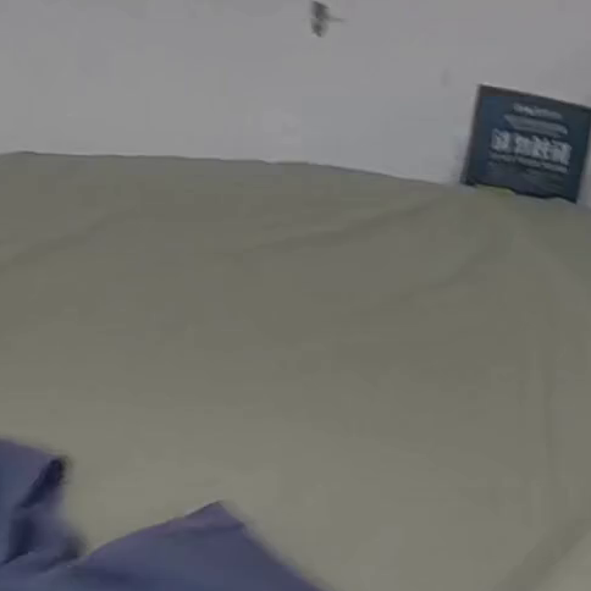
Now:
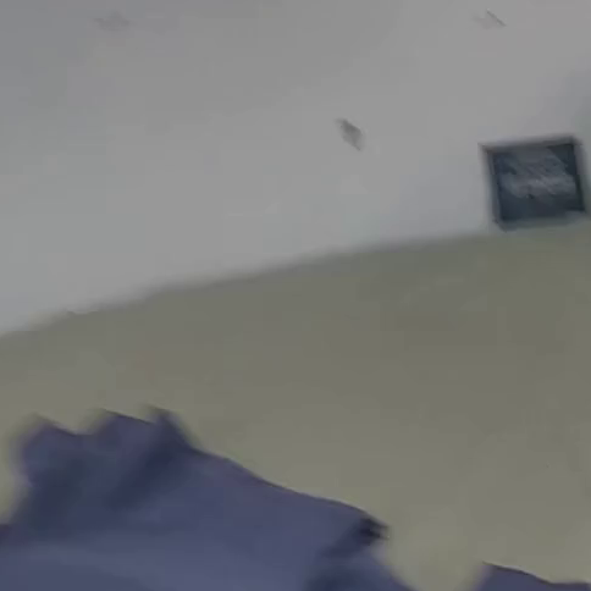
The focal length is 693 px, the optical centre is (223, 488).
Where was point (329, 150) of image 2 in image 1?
[282, 33]
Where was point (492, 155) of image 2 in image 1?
[489, 99]
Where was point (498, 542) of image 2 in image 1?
out of view
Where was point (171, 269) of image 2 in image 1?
[36, 136]
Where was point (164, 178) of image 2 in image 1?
[55, 17]
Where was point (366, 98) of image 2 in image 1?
out of view
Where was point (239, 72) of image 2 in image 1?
out of view
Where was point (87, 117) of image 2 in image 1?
out of view
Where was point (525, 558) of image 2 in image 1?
out of view
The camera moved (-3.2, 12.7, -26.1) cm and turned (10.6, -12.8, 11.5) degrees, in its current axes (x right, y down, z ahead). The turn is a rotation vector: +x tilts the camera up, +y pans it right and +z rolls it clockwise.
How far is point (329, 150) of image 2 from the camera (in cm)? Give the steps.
Match in image 1: (282, 33)
Lens distortion: too large to triangulate
Depth by eye ≈ 107.6 cm
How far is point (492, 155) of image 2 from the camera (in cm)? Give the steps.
Match in image 1: (489, 99)
Lens distortion: too large to triangulate
Depth by eye ≈ 103.9 cm
